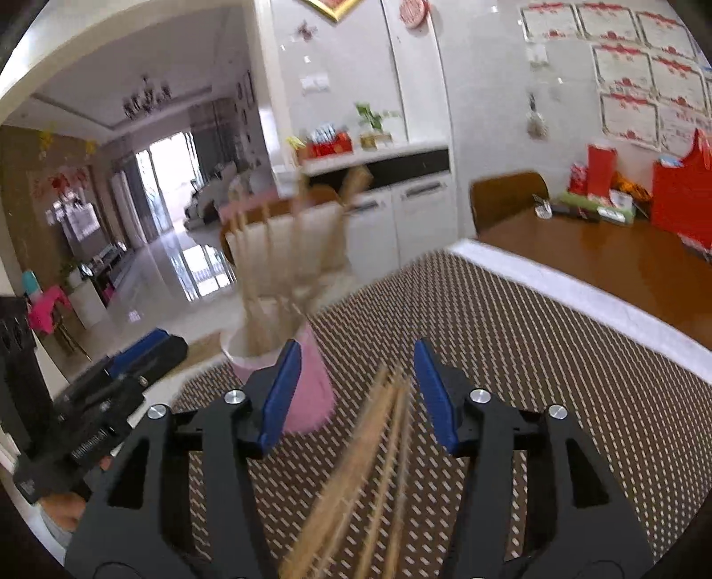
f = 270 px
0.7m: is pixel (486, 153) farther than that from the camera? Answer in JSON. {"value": true}
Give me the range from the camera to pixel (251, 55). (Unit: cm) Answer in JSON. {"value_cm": 110.0}
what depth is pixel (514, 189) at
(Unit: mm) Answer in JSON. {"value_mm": 755}
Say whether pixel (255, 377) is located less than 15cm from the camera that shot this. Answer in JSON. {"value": true}
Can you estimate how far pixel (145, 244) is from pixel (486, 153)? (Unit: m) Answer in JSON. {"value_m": 5.727}
